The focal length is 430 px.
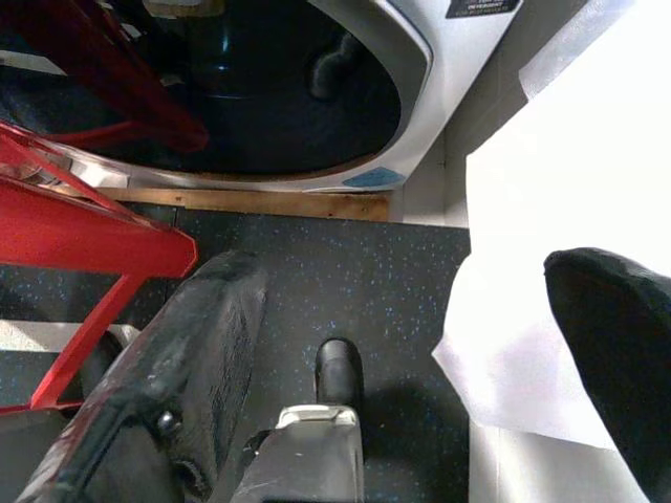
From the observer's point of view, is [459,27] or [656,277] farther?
[459,27]

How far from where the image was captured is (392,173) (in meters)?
0.612

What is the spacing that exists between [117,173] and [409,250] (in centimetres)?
50.8

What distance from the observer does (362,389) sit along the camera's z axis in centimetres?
61.1

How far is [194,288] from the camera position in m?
0.072

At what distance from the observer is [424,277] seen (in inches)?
25.71

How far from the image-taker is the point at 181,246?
62.4 centimetres

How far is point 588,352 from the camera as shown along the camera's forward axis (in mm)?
85

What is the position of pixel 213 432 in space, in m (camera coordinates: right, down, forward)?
(-0.019, 0.029, 0.067)

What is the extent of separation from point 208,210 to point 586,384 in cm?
63.8

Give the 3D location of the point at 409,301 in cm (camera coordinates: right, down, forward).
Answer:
(11.2, 8.3, 64.9)

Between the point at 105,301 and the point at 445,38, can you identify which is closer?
the point at 445,38

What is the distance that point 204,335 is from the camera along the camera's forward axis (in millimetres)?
64

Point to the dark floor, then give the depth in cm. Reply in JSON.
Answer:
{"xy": [346, 272], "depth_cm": 65.5}

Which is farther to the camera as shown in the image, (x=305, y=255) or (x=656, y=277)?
(x=305, y=255)

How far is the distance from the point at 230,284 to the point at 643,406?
74 millimetres

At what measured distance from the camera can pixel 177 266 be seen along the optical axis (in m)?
0.622
